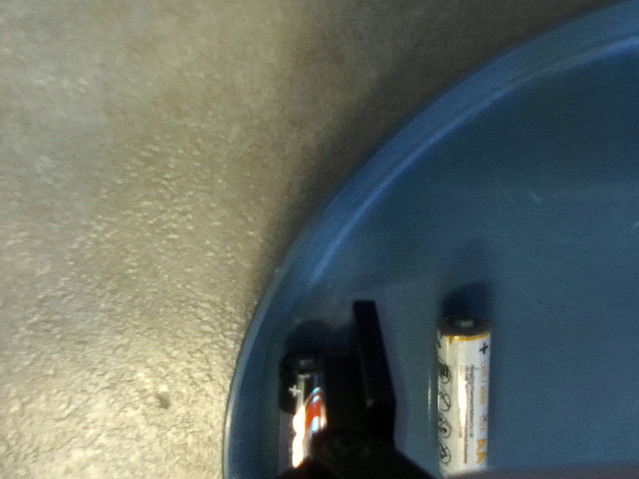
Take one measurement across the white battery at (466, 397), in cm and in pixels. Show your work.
Actual size ≈ 1.4 cm
Endpoints: (435, 396), (488, 398)
Size in pixels = √((488 - 435)² + (398 - 396)²) = 53 px
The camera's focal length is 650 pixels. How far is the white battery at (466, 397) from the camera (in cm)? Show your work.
Distance = focal length · actual size / size in pixels = 650 · 1.4 / 53 = 17.2 cm
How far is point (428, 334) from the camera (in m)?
0.183
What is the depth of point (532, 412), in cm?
19.5
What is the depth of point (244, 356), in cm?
16.0
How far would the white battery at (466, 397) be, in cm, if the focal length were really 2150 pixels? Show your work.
Distance = focal length · actual size / size in pixels = 2150 · 1.4 / 53 = 56.8 cm
